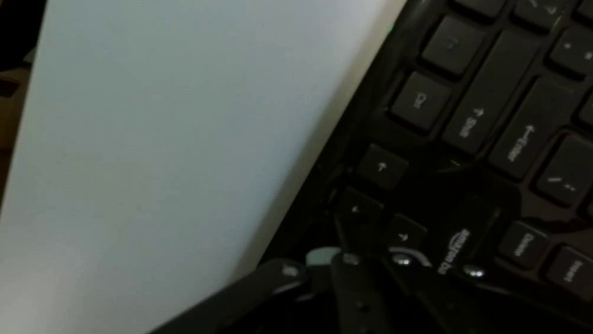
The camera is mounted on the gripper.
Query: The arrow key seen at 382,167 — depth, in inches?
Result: 6.7
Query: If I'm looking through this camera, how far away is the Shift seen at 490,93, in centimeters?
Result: 16.3
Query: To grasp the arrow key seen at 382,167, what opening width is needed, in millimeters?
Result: 17
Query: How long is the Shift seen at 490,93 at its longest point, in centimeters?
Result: 4.6
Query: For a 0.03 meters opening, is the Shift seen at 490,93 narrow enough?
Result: yes
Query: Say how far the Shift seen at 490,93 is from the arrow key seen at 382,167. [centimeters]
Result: 4.8
